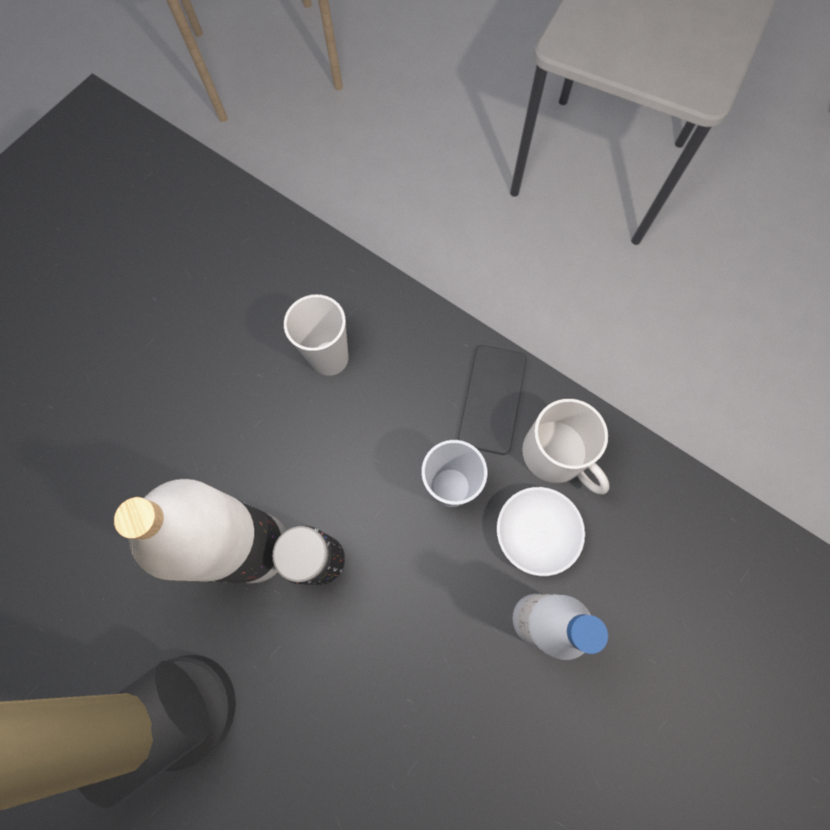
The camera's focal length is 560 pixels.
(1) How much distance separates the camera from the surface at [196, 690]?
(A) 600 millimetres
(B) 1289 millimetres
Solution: (A)
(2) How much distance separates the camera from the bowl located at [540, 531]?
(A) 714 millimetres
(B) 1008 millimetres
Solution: (A)
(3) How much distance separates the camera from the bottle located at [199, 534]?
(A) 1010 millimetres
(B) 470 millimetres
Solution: (B)
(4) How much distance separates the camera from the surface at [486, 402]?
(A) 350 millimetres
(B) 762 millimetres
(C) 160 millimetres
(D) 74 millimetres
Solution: (B)
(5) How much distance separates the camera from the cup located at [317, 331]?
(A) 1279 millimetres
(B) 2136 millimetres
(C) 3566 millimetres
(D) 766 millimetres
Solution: (D)
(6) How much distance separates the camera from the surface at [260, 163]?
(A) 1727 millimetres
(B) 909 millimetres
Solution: (A)
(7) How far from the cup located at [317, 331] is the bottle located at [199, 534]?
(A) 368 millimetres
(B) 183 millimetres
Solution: (A)
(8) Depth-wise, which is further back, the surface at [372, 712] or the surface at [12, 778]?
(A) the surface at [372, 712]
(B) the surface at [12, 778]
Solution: (A)
